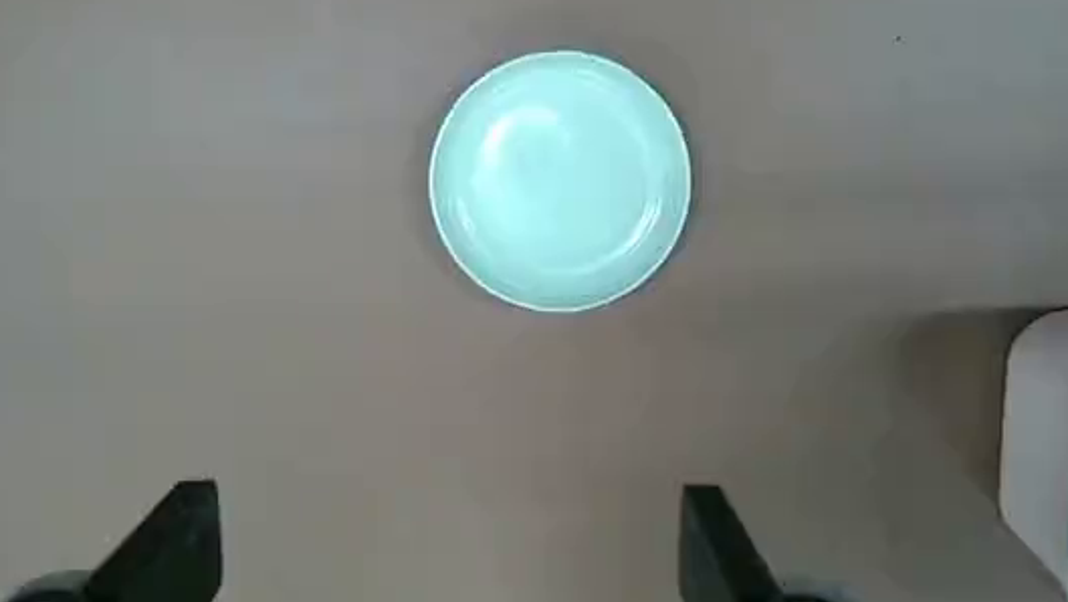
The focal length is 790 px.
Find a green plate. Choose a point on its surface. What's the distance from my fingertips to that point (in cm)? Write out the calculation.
Where the fingertips would meet: at (454, 495), depth: about 15.6 cm
Green plate: at (562, 158), depth: about 61.1 cm
Forward = object depth - fingertip depth = 61.1 - 15.6 = 45.5 cm
Right of the fingertips: about 6.0 cm
Down from the fingertips: about -11.5 cm
Straight-line distance = sqrt(forward^2 + right^2 + down^2) = sqrt(45.5^2 + 6.0^2 + (-11.5)^2) = 47.3 cm
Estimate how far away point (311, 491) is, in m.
0.671
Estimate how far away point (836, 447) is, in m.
0.637
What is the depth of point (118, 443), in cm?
67.7
